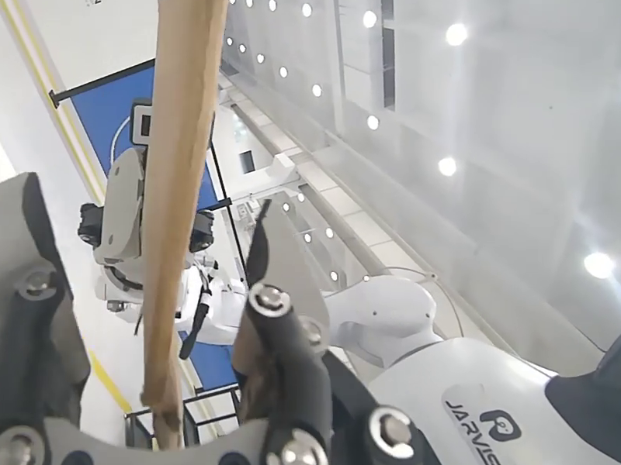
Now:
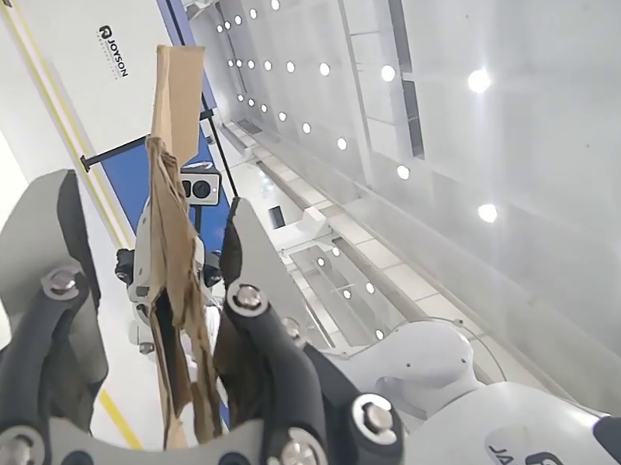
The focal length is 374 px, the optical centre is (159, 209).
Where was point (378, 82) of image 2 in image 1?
[358, 28]
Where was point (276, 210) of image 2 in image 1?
[247, 154]
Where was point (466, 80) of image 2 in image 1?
[445, 33]
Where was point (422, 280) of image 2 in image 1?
[378, 228]
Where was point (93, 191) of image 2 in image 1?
[63, 130]
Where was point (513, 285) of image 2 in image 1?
[461, 237]
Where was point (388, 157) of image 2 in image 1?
[360, 107]
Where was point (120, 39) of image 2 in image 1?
out of view
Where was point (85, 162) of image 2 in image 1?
[54, 97]
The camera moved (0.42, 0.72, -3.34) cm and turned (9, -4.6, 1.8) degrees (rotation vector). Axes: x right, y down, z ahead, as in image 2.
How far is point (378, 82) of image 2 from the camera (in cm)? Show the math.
In image 1: (358, 28)
Lens distortion: small
With the camera's turn undone = (358, 28) rotated by (-9, 4.6, -1.8) degrees = (379, 83)
Parallax in x = 379 − 378 = 1 px, too small to triangulate
Depth by eye ≈ 500.8 cm
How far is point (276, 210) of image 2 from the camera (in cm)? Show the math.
In image 1: (247, 154)
Lens distortion: small
With the camera's turn undone = (247, 154) rotated by (-9, 4.6, -1.8) degrees = (277, 209)
Parallax in x = 277 − 276 = 1 px, too small to triangulate
Depth by eye ≈ 705.7 cm
